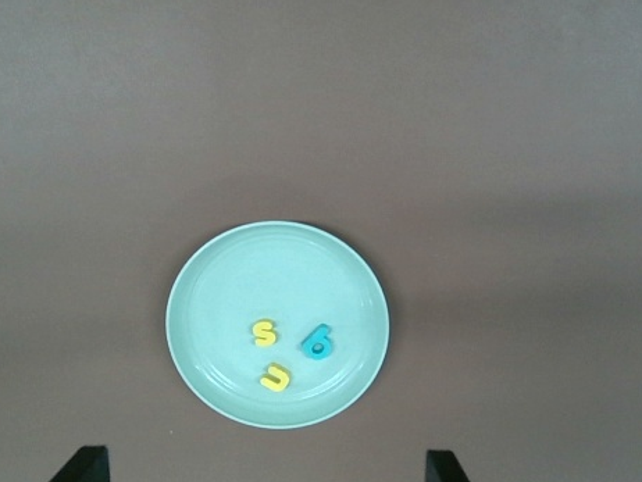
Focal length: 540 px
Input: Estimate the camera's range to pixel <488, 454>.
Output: 531 mm
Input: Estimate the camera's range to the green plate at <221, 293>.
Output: 484 mm
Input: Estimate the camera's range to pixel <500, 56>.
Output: 445 mm
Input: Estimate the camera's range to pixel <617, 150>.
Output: 463 mm
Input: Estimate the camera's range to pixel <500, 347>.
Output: 504 mm
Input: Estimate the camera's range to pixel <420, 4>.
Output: 436 mm
